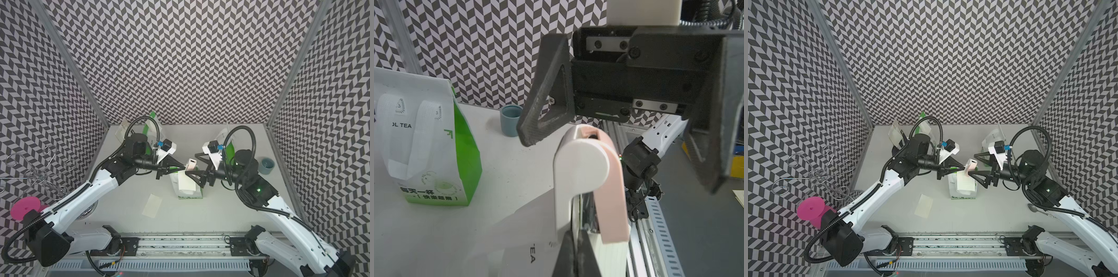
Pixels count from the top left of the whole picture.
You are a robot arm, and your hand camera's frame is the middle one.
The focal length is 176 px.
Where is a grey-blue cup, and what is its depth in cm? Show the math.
Pixel: (511, 120)
Edge pixels: (506, 136), (511, 104)
Apparent span = sqrt((511 - 506)^2 + (136 - 104)^2) = 32 px
Actual span ≈ 9.9 cm
Distance from the camera = focal length * actual span / apparent span = 176 * 9.9 / 32 = 54.5 cm
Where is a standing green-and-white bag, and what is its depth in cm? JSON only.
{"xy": [428, 140], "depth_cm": 29.3}
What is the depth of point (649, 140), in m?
0.421
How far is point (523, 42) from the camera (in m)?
0.590
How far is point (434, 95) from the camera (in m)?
0.277
